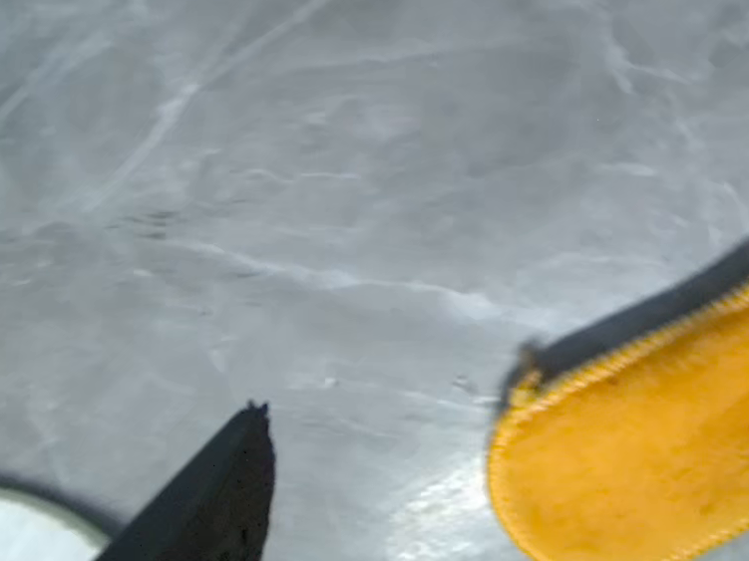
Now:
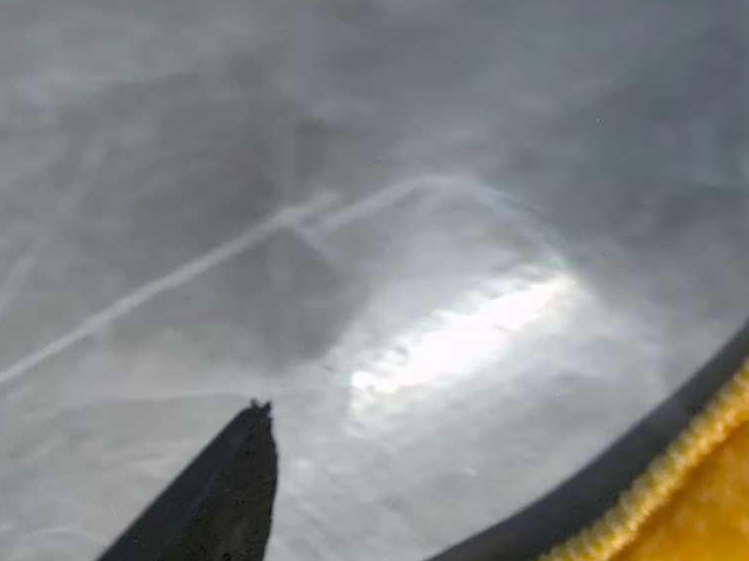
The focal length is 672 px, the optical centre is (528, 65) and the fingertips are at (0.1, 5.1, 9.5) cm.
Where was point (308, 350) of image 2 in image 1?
[415, 26]
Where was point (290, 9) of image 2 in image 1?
out of view
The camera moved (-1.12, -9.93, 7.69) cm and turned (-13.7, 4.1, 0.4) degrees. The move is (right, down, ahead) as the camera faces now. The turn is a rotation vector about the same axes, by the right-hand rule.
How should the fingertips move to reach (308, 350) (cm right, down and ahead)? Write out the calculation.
Same point in image 1: (415, 26)
Lens distortion: small
Corrected for the turn = (415, 26) rotated by (13.7, -4.1, -0.4) degrees = (358, -142)
Parallax in y = -142 - 350 = -492 px
Pixels from centre = -142 - 65 = -207 px
Depth = (focal length * move down - pixels from centre * move ahead) / parallax = (672 * (-9.93) - (-207) * 7.69) / (-492) = (-6672.96 - (-1591.83)) / (-492) = -5081.13 / (-492) = 10.3 cm
Right of the camera ~ -3.4 cm
Down from the camera ~ 4.1 cm
Offset = (right, down, depth) - fingertips = (-3.4, 4.1, 10.3) - (0.1, 5.1, 9.5) = (-3.5, -1.0, 0.8) cm
Between the fingers? maybe
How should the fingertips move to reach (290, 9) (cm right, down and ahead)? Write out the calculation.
Same point in image 1: out of view, so can't triangulate
Estimated depth ~ 9.1 cm
Right of the camera = (x - centre x) * depth / focal length = (290 - 528) * 9.1 / 672 = -3.2 cm
Down from the camera = (y - centre y) * depth / focal length = (9 - 65) * 9.1 / 672 = -0.8 cm
Offset = (right, down, depth) - fingertips = (-3.2, -0.8, 9.1) - (0.1, 5.1, 9.5) = (-3.3, -5.9, -0.4) cm
Between the fingers? no
